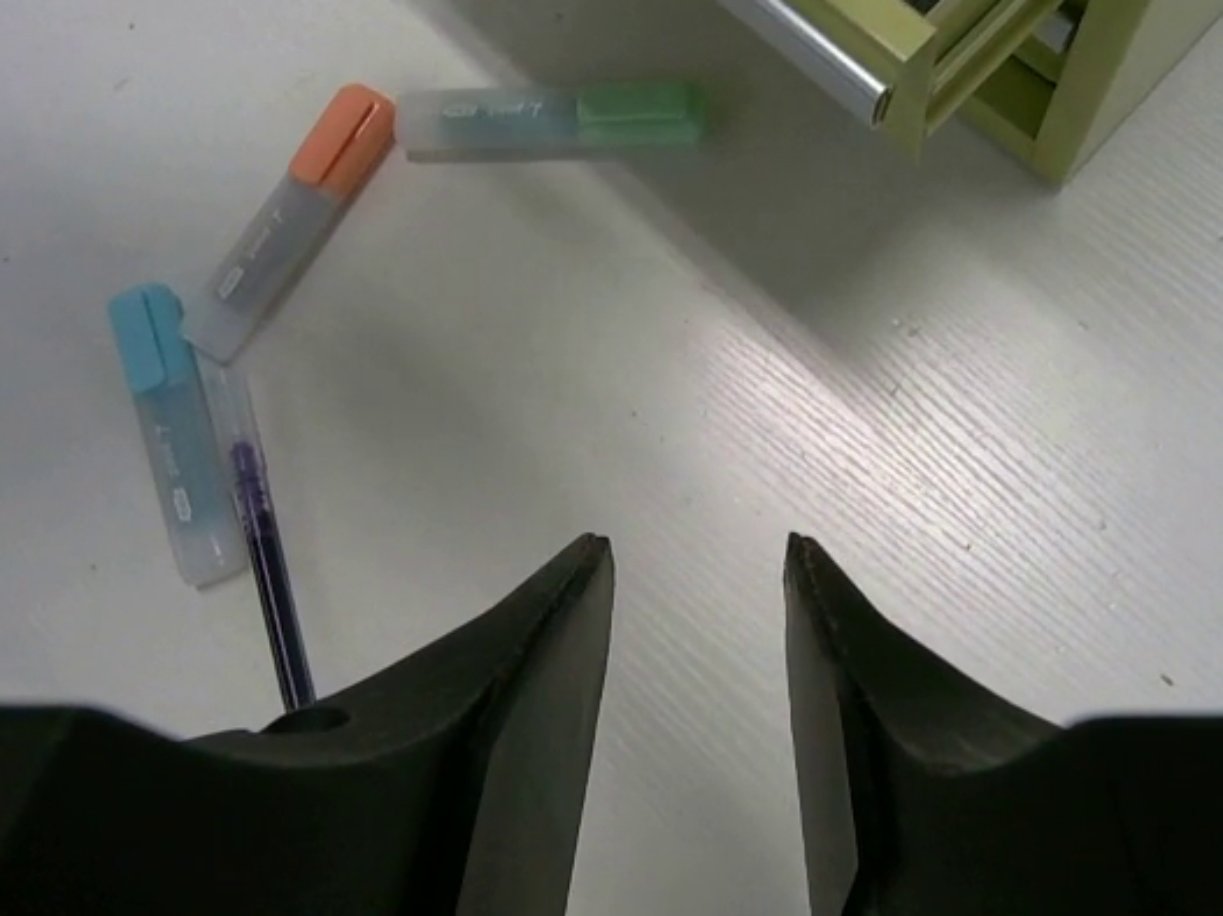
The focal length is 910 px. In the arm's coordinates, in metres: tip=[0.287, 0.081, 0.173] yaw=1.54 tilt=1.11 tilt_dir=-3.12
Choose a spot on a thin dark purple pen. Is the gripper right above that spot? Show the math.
Thin dark purple pen: at (252, 491)
Spot straight below the gripper: (768, 612)
Gap right in the image ≈ -0.190 m
Gap up in the image ≈ 0.042 m
Image right, in the arm's axes = (cos(yaw), sin(yaw)) = (cos(1.54), sin(1.54)) = (0.031, 1.000)
Image up, in the arm's axes = (-sin(yaw), cos(yaw)) = (-1.000, 0.031)
Move = gap right × image right + gap up × image up = -0.190 × (0.031, 1.000) + 0.042 × (-1.000, 0.031) = (-0.048, -0.189) m
Target = tip + move = (0.287, 0.081) + (-0.048, -0.189) = (0.239, -0.108) m
Distance to move = √((-0.048)² + (-0.189)²) = 0.195 m
Lined up (within 0.02 m)? 0.195 ≥ 0.02, so no
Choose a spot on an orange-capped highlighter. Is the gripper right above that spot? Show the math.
Orange-capped highlighter: at (349, 140)
Spot straight below the gripper: (768, 612)
Gap right in the image ≈ -0.157 m
Gap up in the image ≈ 0.174 m
Image right, in the arm's axes = (cos(yaw), sin(yaw)) = (cos(1.54), sin(1.54)) = (0.031, 1.000)
Image up, in the arm's axes = (-sin(yaw), cos(yaw)) = (-1.000, 0.031)
Move = gap right × image right + gap up × image up = -0.157 × (0.031, 1.000) + 0.174 × (-1.000, 0.031) = (-0.179, -0.152) m
Target = tip + move = (0.287, 0.081) + (-0.179, -0.152) = (0.108, -0.071) m
Distance to move = √((-0.179)² + (-0.152)²) = 0.235 m
Lined up (within 0.02 m)? 0.235 ≥ 0.02, so no
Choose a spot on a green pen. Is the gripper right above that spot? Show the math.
Green pen: at (468, 124)
Spot straight below the gripper: (768, 612)
Gap right in the image ≈ -0.112 m
Gap up in the image ≈ 0.179 m
Image right, in the arm's axes = (cos(yaw), sin(yaw)) = (cos(1.54), sin(1.54)) = (0.031, 1.000)
Image up, in the arm's axes = (-sin(yaw), cos(yaw)) = (-1.000, 0.031)
Move = gap right × image right + gap up × image up = -0.112 × (0.031, 1.000) + 0.179 × (-1.000, 0.031) = (-0.182, -0.106) m
Target = tip + move = (0.287, 0.081) + (-0.182, -0.106) = (0.105, -0.025) m
Distance to move = √((-0.182)² + (-0.106)²) = 0.211 m
Lined up (within 0.02 m)? 0.211 ≥ 0.02, so no
